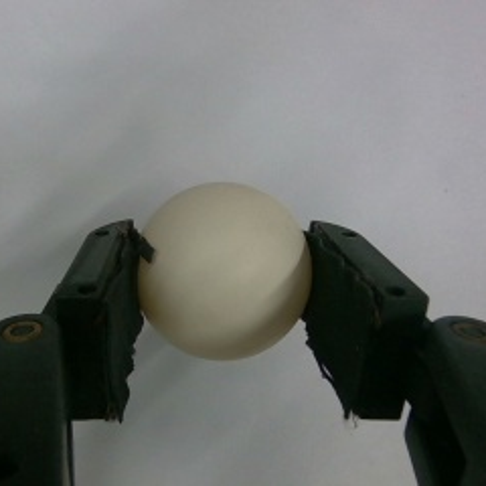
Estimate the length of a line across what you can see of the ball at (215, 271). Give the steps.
True span ≈ 3.7 cm
Edges: (140, 271), (310, 271)
Span in the image = 310 − 140 = 170 px
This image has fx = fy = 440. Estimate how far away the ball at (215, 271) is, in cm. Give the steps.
Depth = focal length × true span ÷ span in the image = 440 × 3.7 ÷ 170 = 9.6 cm
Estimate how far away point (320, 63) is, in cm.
16.3
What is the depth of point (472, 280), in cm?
15.3
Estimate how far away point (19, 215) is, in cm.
15.6
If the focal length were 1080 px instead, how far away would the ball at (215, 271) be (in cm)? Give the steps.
Depth = focal length × true span ÷ span in the image = 1080 × 3.7 ÷ 170 = 23.5 cm
